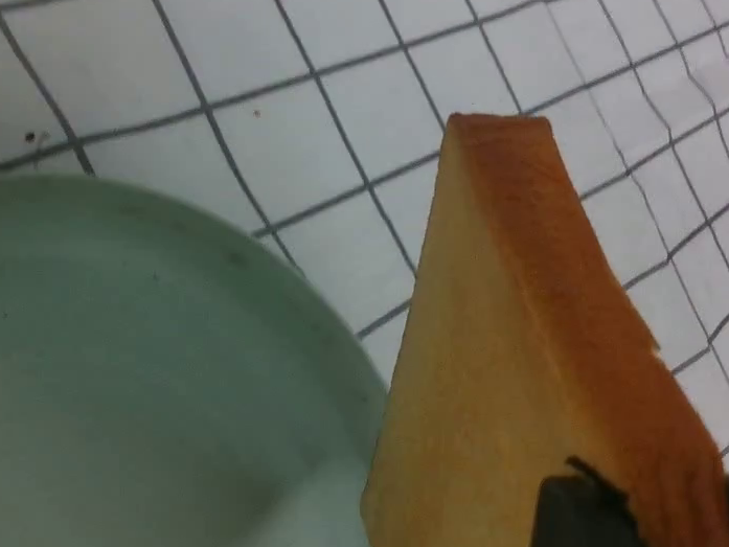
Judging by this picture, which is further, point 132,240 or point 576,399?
point 132,240

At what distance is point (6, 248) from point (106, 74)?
0.245 ft

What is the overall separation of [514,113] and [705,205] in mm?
141

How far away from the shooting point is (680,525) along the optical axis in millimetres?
99

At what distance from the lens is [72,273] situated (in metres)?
0.230

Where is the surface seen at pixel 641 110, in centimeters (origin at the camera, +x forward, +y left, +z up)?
(48.3, -13.5, 8.0)

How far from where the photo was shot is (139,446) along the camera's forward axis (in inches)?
9.20

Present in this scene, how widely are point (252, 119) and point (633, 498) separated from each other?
227 millimetres

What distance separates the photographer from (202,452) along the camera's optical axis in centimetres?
24.4

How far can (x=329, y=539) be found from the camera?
258mm

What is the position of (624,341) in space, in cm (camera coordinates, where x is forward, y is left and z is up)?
(12.3, -3.3, -0.9)

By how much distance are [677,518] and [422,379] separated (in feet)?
0.275

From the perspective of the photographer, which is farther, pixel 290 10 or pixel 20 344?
pixel 290 10

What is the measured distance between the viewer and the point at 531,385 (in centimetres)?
12.8

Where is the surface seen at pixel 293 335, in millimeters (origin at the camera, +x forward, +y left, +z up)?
(265, 20, -17)

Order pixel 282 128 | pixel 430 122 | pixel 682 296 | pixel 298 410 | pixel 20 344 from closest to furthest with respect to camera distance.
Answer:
pixel 20 344 < pixel 298 410 < pixel 282 128 < pixel 430 122 < pixel 682 296

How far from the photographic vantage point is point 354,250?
317mm

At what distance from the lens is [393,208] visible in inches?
13.29

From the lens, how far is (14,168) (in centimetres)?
24.0

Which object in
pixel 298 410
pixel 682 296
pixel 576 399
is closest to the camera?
pixel 576 399

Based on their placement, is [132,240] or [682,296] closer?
[132,240]

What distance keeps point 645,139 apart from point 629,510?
40.1 cm

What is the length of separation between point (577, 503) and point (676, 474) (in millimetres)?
11
